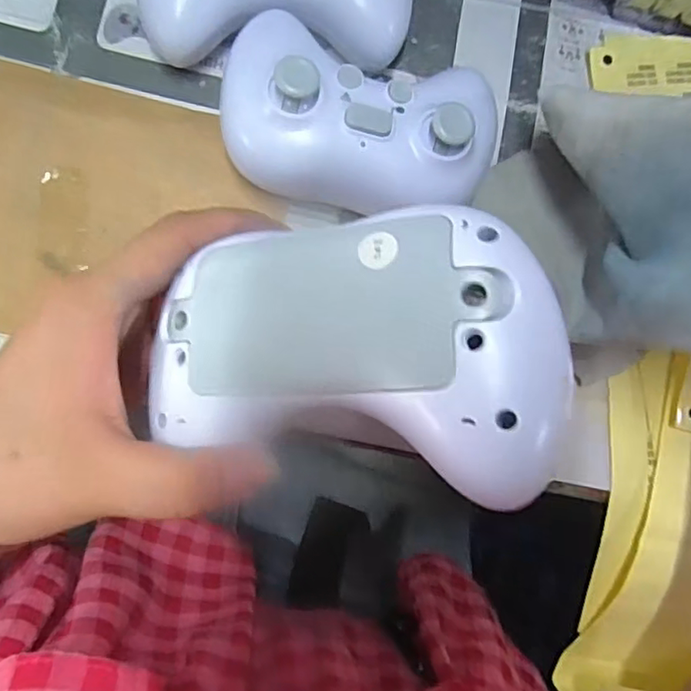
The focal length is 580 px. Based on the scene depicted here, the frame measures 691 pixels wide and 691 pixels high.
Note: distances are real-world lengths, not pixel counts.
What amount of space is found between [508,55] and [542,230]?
0.090 meters

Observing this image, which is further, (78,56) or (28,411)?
(78,56)

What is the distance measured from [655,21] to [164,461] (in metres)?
0.308

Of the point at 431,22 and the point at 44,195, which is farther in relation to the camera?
the point at 431,22

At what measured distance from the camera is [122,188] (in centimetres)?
23.5

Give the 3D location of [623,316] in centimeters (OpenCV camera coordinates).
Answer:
(9.7, -1.0, 21.3)

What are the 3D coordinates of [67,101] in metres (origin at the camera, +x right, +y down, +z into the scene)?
(-0.116, -0.102, 0.233)

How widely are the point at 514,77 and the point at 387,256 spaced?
189mm

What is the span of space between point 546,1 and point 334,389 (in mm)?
252

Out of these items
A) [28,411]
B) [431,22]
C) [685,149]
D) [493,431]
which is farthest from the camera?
[431,22]

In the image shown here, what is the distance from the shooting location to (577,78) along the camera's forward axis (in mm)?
286

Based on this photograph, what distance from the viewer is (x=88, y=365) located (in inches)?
6.02

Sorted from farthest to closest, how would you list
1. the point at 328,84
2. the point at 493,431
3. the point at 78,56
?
the point at 78,56
the point at 328,84
the point at 493,431

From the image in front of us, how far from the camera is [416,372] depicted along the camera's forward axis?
13.3 cm

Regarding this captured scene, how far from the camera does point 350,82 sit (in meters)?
0.219

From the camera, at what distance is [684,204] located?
199 mm

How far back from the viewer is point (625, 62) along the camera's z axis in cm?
28.6

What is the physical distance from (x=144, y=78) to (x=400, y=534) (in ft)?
1.063

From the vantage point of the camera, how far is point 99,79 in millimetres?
240

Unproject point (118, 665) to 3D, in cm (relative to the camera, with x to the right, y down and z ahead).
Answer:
(-5.7, 8.0, 14.3)

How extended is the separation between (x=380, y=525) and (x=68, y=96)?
0.323 m

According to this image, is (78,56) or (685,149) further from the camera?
(78,56)

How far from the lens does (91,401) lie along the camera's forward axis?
5.96 inches
